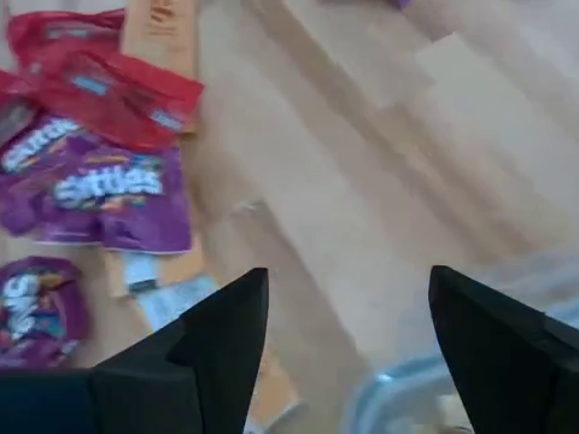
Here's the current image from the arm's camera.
### In the end effector's frame, what's the up/down move from the current aim to the purple candy packet located at 18,312? [inches] Format: JSON Use signs: + is up.
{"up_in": -1.8}

### What's the horizontal offset of the purple candy packet located at 18,312 from the tool tip in this view? [inches] Format: JSON Use signs: + is left.
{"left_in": 5.7}

### Tell me whether the jaws would still fall short of the purple candy packet located at 18,312 once pushed 5 inches along their axis. Format: JSON
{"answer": false}

